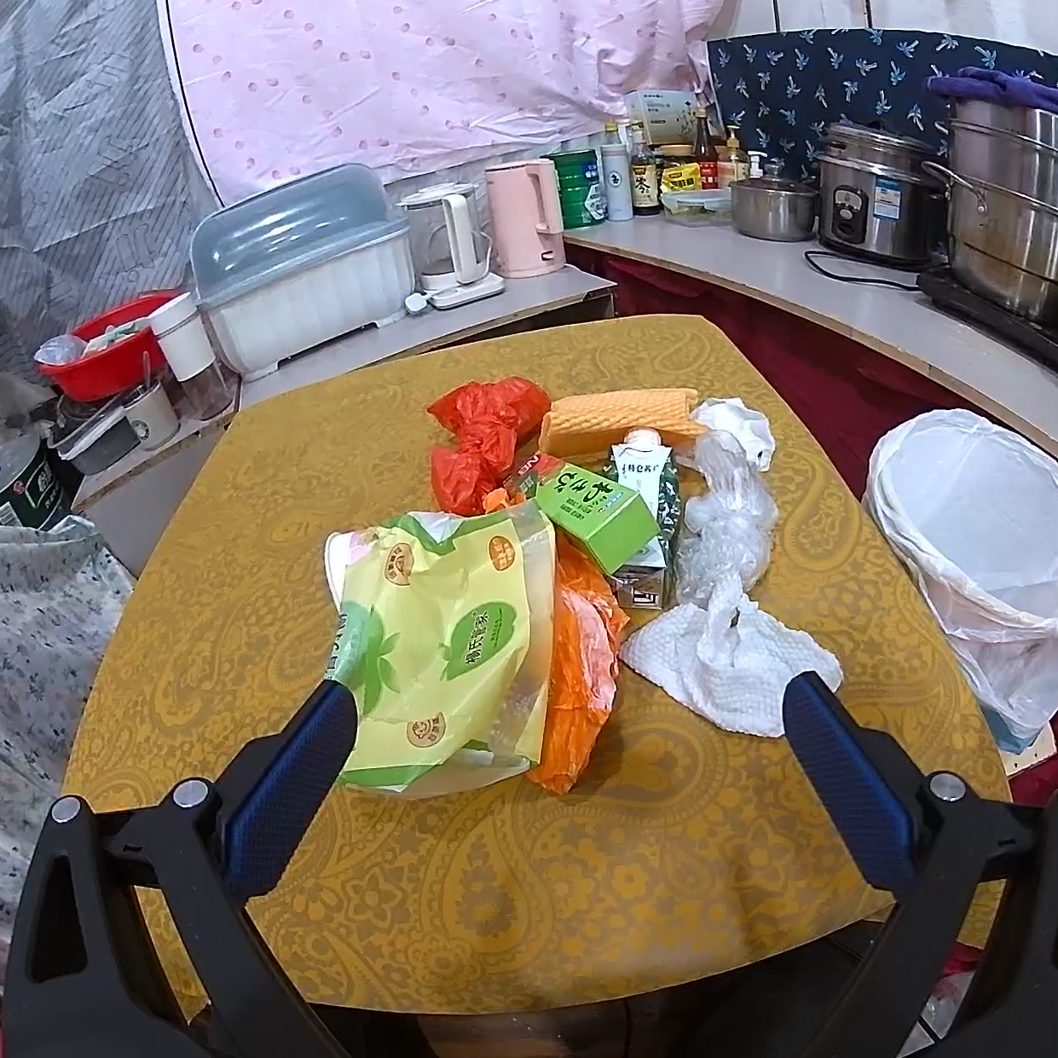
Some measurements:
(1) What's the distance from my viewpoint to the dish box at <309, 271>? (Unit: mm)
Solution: 717 mm
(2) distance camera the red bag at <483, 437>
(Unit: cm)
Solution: 39.9 cm
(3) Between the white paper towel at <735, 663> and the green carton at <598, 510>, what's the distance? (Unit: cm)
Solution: 11.0 cm
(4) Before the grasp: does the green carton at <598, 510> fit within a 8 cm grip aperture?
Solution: yes
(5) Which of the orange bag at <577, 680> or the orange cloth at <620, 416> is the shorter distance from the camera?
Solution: the orange bag
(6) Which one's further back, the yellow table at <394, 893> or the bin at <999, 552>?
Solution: the bin
